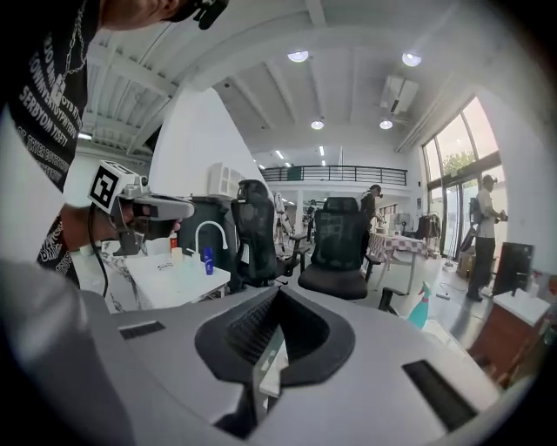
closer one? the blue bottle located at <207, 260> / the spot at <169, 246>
blue bottle located at <207, 260>
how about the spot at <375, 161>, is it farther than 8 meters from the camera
No
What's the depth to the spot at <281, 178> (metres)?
6.72
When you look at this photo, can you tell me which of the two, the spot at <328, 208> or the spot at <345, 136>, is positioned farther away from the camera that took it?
spot at <345, 136>
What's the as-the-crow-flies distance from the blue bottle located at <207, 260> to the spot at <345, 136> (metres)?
7.46
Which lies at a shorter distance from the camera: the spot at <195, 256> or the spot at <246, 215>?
spot at <195, 256>
